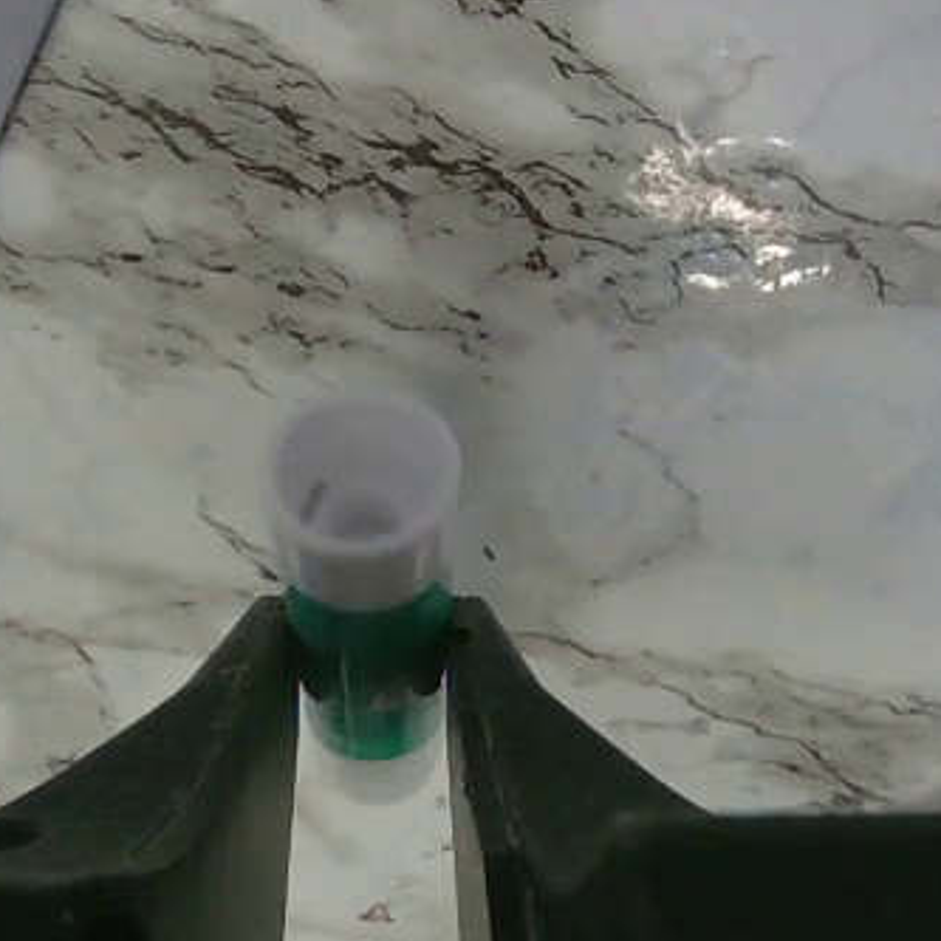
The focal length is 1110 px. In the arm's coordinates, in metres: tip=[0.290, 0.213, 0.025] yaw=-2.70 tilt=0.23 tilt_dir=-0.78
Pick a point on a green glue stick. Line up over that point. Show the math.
Green glue stick: pixel (346, 577)
Going straight down, the gripper lands at: (375, 619)
Gap right in the picture ≈ 0.000 m
Gap up in the picture ≈ 0.029 m
Picture right, in the arm's axes = (cos(yaw), sin(yaw)) = (cos(-2.70), sin(-2.70)) = (-0.904, -0.427)
Picture up, in the arm's axes = (-sin(yaw), cos(yaw)) = (0.427, -0.904)
Move = gap right × picture right + gap up × picture up = 0.000 × (-0.904, -0.427) + 0.029 × (0.427, -0.904) = (0.012, -0.026) m
Target = tip + move = (0.290, 0.213) + (0.012, -0.026) = (0.302, 0.187) m
Distance to move = √(0.012² + (-0.026)²) = 0.029 m
Lined up already (within 0.02 m)? 0.029 ≥ 0.02, so no
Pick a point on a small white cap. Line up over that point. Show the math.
Small white cap: pixel (391, 515)
Going straight down, the gripper lands at: (375, 619)
Gap right in the picture ≈ 0.005 m
Gap up in the picture ≈ 0.034 m
Picture right, in the arm's axes = (cos(yaw), sin(yaw)) = (cos(-2.70), sin(-2.70)) = (-0.904, -0.427)
Picture up, in the arm's axes = (-sin(yaw), cos(yaw)) = (0.427, -0.904)
Move = gap right × picture right + gap up × picture up = 0.005 × (-0.904, -0.427) + 0.034 × (0.427, -0.904) = (0.010, -0.033) m
Target = tip + move = (0.290, 0.213) + (0.010, -0.033) = (0.300, 0.180) m
Distance to move = √(0.010² + (-0.033)²) = 0.034 m
Lined up already (within 0.02 m)? 0.034 ≥ 0.02, so no
